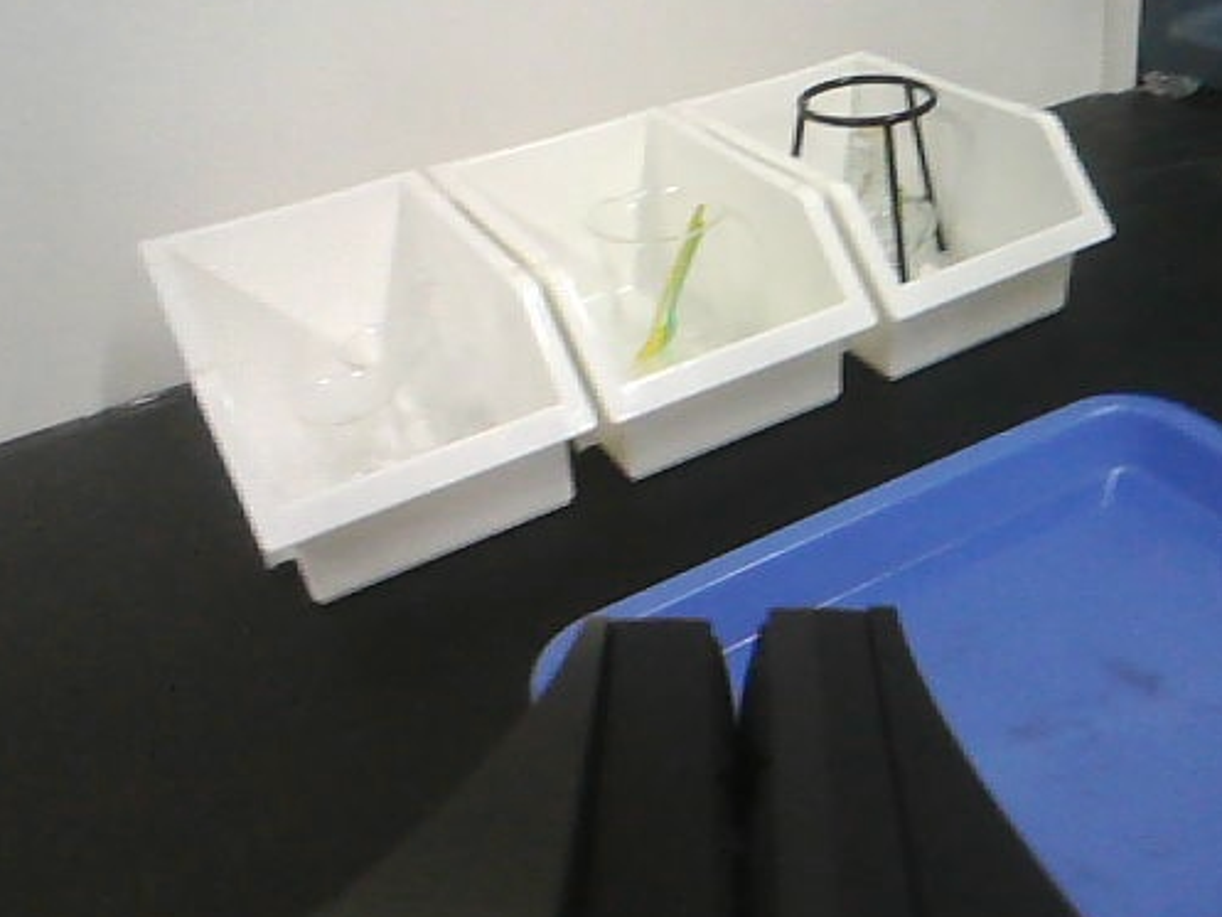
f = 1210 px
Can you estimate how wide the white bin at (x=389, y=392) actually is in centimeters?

15.3 cm

